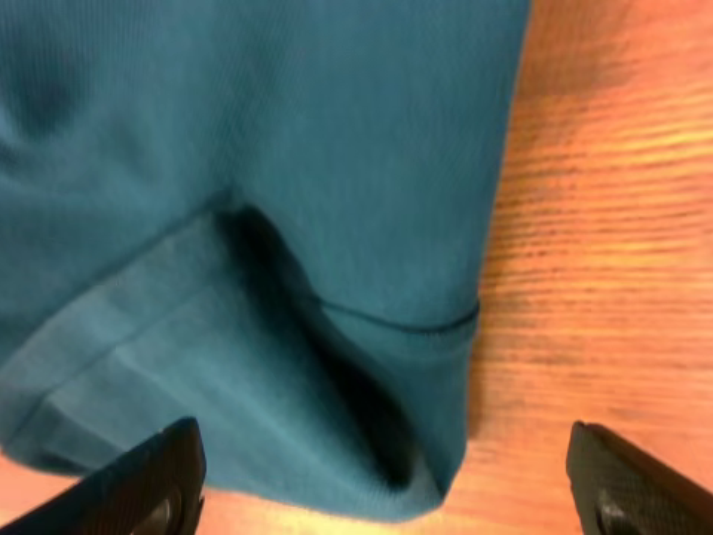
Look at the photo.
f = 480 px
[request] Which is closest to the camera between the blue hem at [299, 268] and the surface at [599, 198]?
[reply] surface at [599, 198]
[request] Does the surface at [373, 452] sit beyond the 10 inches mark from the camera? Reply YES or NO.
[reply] NO
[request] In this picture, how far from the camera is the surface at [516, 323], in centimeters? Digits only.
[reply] 13.0
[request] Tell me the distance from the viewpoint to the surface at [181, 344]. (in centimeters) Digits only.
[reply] 16.1
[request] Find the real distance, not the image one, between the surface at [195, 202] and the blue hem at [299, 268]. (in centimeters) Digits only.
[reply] 3.8
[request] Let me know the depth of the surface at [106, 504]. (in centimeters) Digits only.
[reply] 6.5
